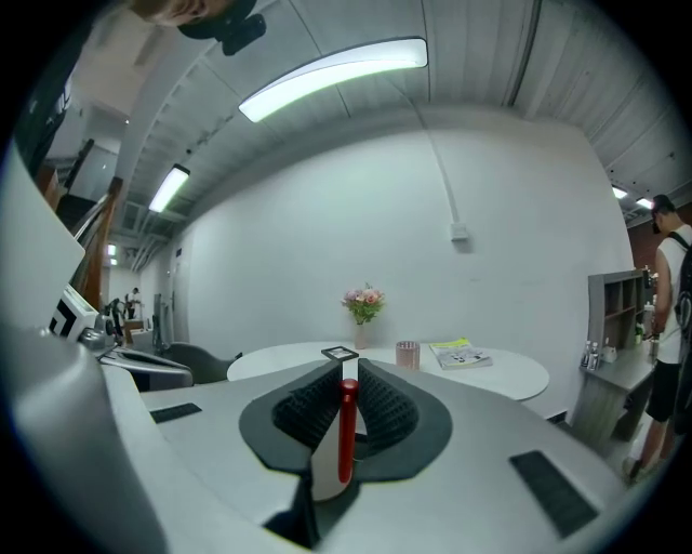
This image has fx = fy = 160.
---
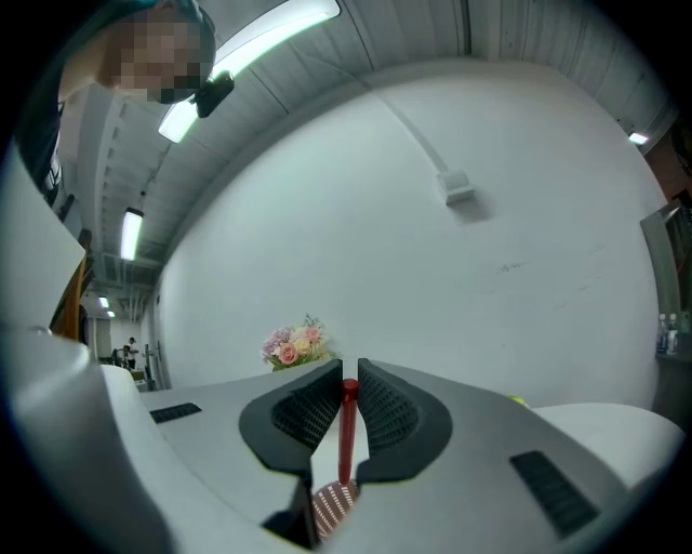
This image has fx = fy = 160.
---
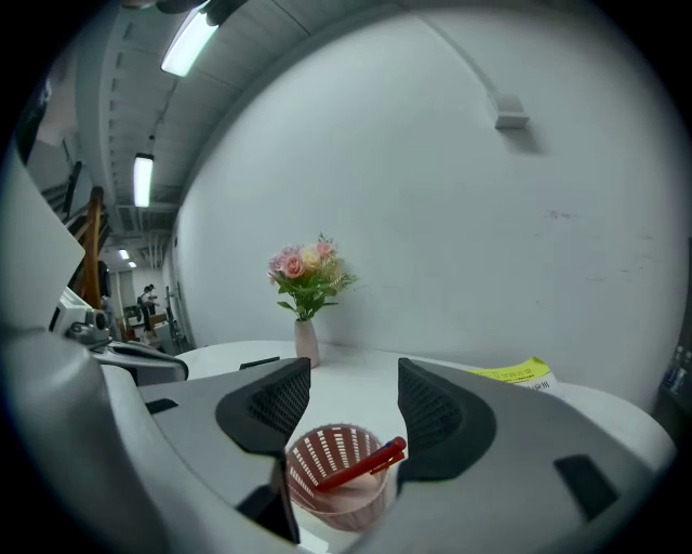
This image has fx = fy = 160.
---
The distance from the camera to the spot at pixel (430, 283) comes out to 14.3 inches.
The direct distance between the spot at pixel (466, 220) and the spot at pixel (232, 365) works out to 29.1 inches.
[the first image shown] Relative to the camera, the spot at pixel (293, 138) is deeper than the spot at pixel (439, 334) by 22.0 inches.
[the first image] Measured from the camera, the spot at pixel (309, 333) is 41.2 inches away.
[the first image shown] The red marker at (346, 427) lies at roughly 3.6 inches from the camera.
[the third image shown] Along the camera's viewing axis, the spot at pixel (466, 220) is 12.3 inches out.
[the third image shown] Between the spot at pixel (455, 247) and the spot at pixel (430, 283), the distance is 4.0 inches.
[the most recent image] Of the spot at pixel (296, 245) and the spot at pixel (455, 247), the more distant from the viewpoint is the spot at pixel (296, 245).
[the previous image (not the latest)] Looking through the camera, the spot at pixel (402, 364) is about 16.0 inches away.
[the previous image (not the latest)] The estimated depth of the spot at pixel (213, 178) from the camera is 50.9 inches.
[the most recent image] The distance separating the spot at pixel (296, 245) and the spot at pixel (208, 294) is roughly 42.0 inches.
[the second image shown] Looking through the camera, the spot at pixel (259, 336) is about 24.2 inches away.
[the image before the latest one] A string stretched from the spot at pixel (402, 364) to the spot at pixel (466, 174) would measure 24.7 inches.
